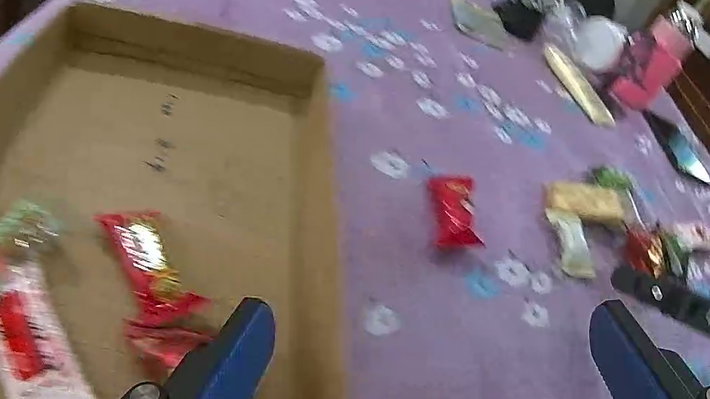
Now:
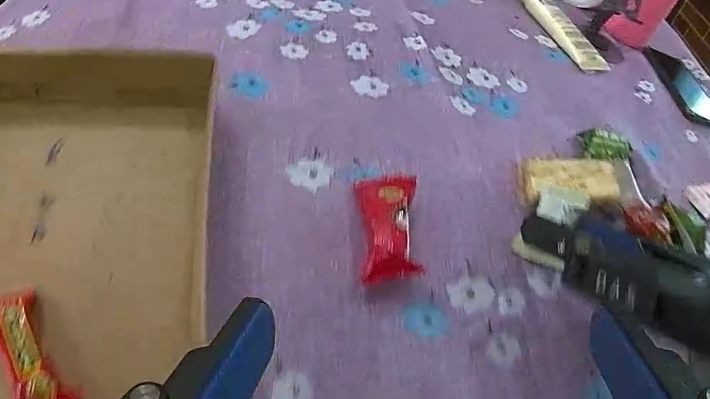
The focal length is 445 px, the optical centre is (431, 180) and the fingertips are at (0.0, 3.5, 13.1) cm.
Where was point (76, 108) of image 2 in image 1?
[184, 75]
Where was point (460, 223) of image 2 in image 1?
[503, 220]
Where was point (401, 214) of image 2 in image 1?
[467, 203]
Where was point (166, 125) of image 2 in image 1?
[271, 105]
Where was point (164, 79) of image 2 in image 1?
[272, 68]
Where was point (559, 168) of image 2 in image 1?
[577, 189]
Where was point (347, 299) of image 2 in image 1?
[422, 259]
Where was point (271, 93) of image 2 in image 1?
[356, 98]
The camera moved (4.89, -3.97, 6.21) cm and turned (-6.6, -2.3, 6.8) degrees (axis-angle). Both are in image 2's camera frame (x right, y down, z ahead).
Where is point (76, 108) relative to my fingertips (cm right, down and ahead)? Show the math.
Same point in image 1: (184, 75)
Lens distortion: too large to triangulate
Estimated depth ≈ 20.5 cm
Right of the camera ≈ -21.7 cm
Down from the camera ≈ -4.4 cm
From the fingertips = (right, down, depth) - fingertips = (-21.7, -4.4, 20.5) - (0.0, 3.5, 13.1) = (-21.7, -7.9, 7.4) cm
Between the fingers? no
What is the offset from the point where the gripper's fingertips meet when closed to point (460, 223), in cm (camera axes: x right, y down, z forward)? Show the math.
Same point in image 1: (503, 220)
Lens distortion: small
With the camera's turn undone = (503, 220) rotated by (6.6, 2.3, -6.8) degrees = (522, 159)
Disparity in y = 159 - 223 = -64 px
Pixels from centre = 159 - 180 = -21 px
Depth = (focal length * move down - pixels from centre * move ahead) / disparity = (445 * (-3.97) - (-21) * 6.21) / (-64) = (-1766.65 - (-130.41)) / (-64) = -1636.24 / (-64) = 25.6 cm
Right of the camera = (x - centre x) * depth / focal length = (460 - 431) * 25.6 / 445 = 1.7 cm
Down from the camera = (y - centre y) * depth / focal length = (223 - 180) * 25.6 / 445 = 2.5 cm
From the fingertips = (right, down, depth) - fingertips = (1.7, 2.5, 25.6) - (0.0, 3.5, 13.1) = (1.7, -1.0, 12.5) cm
Between the fingers? no
